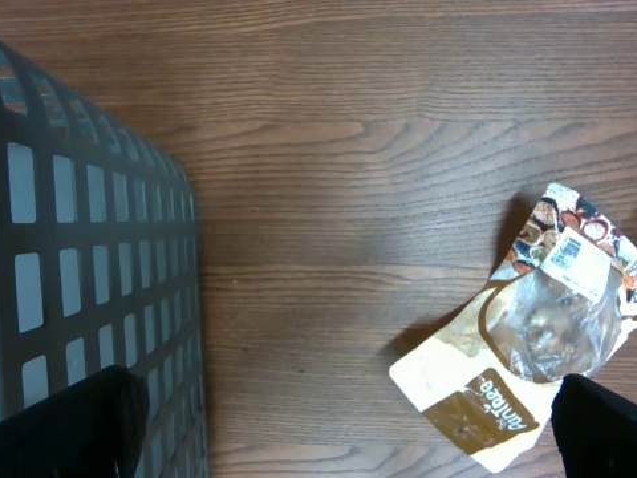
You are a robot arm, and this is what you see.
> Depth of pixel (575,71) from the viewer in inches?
Around 13.7 in.
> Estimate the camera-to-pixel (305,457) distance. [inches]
Around 15.2 in.
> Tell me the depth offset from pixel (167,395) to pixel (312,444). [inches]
Around 4.7 in.
